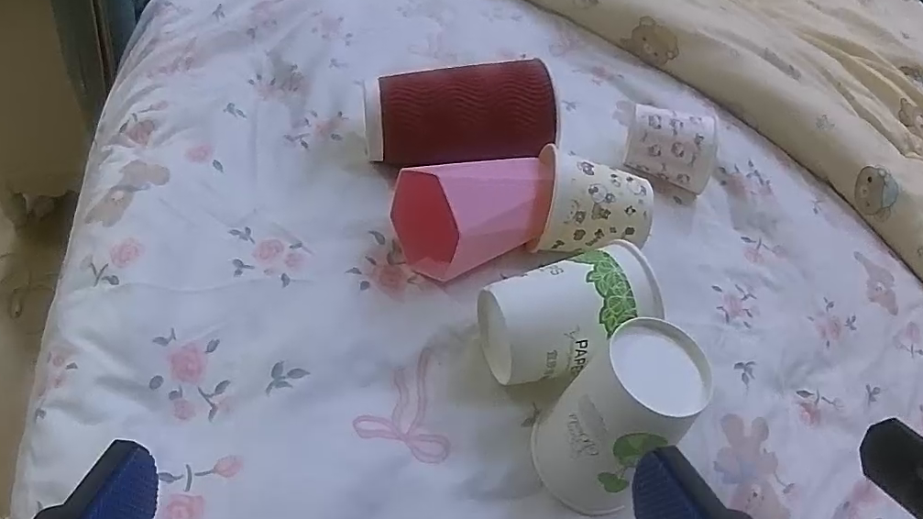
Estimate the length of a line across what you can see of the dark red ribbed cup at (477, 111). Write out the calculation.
Real span ≈ 12.8 cm
Edge pixels: (365, 121), (556, 105)
Apparent span = √((556 - 365)² + (121 - 105)²) = 192 px
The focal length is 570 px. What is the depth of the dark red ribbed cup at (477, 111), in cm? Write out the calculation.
Depth = focal length · real span / apparent span = 570 · 12.8 / 192 = 38.0 cm
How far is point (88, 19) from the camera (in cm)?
44.4
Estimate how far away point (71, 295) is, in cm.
28.4
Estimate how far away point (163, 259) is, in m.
0.306
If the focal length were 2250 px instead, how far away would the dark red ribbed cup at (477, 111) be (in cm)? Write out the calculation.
Depth = focal length · real span / apparent span = 2250 · 12.8 / 192 = 150.0 cm
